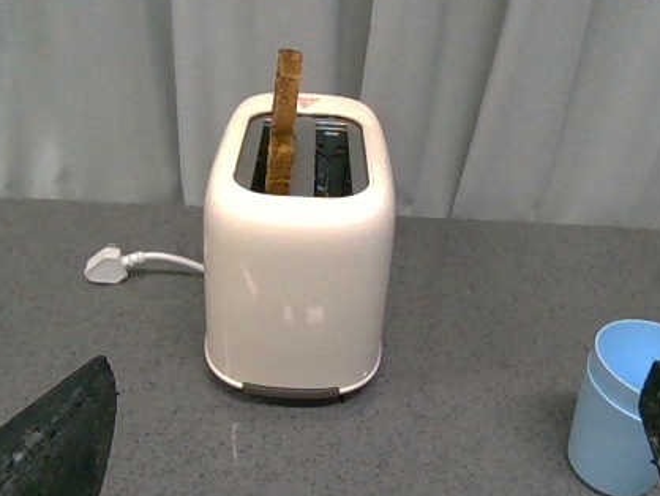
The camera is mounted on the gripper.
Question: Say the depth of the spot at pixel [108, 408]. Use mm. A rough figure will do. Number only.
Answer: 96

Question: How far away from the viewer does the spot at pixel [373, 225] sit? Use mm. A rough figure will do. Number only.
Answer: 395

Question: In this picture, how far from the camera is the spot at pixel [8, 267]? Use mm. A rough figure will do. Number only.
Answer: 595

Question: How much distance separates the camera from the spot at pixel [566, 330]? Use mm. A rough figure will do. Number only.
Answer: 564

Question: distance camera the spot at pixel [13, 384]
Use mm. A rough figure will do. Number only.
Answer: 465

